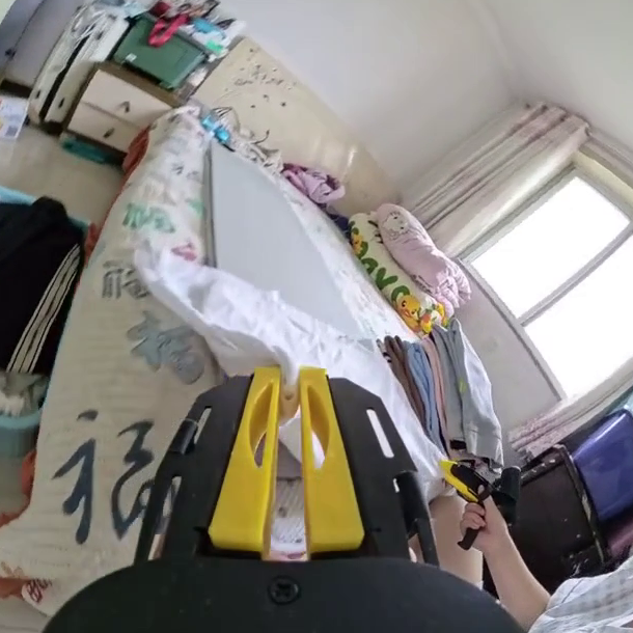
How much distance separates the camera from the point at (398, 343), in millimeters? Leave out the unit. 899
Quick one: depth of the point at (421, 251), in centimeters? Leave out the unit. 178.8
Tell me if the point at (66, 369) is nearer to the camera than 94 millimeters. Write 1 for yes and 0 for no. 0
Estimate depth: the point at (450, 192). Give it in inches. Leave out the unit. 96.2
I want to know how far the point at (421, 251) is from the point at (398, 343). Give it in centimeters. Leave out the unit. 109.9
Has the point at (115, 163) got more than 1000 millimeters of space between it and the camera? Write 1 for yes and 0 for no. 1
